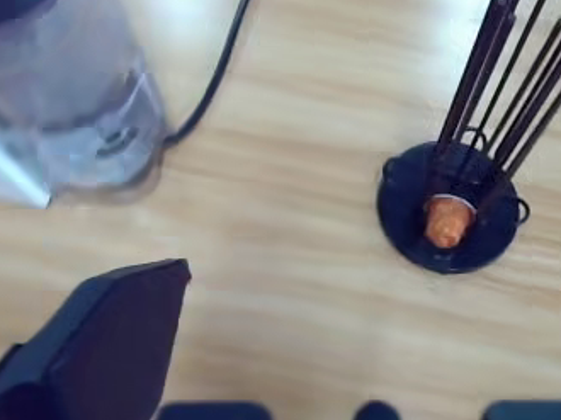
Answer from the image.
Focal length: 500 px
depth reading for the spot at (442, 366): 0.329 m.
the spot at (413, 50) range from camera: 0.446 m.
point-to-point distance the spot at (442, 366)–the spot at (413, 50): 0.272 m.
